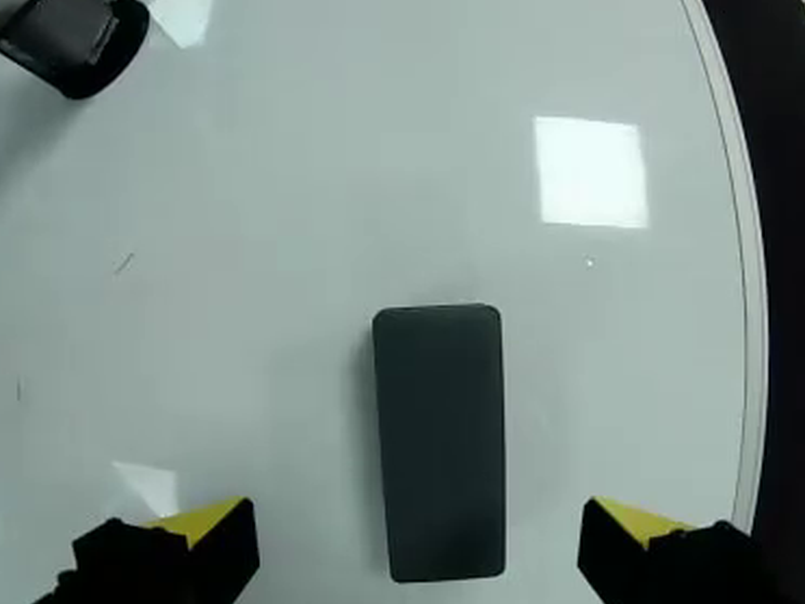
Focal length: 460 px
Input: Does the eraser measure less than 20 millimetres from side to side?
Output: Nope.
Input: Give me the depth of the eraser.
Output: 166 millimetres.
